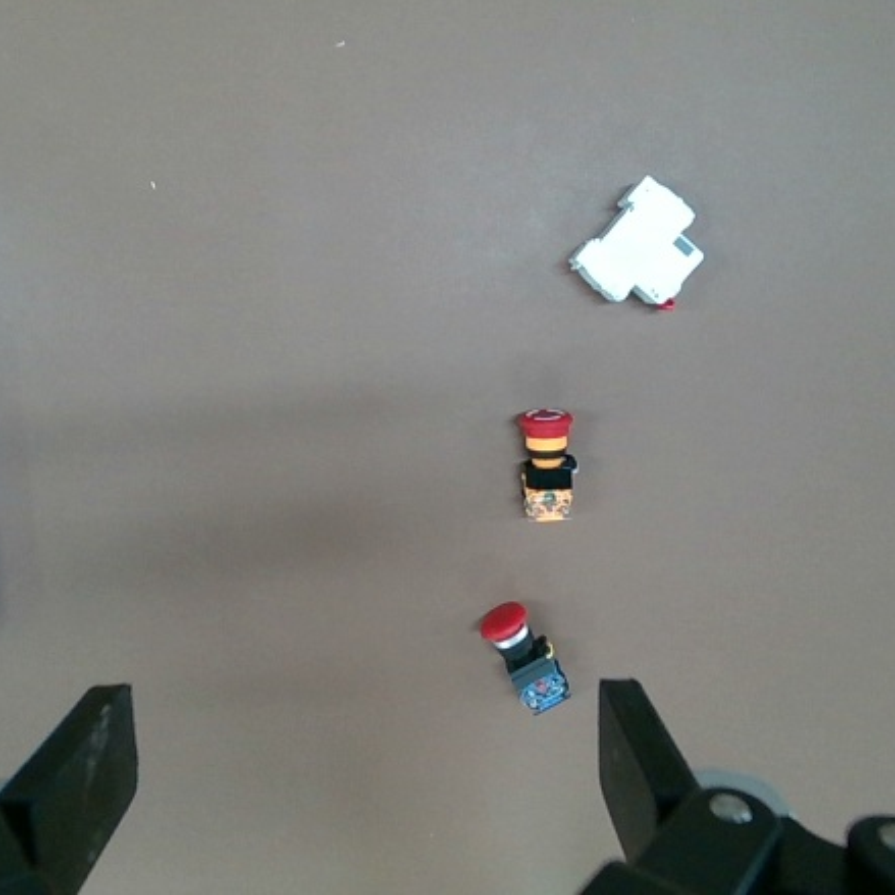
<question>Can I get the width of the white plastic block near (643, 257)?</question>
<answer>roughly 8 cm</answer>
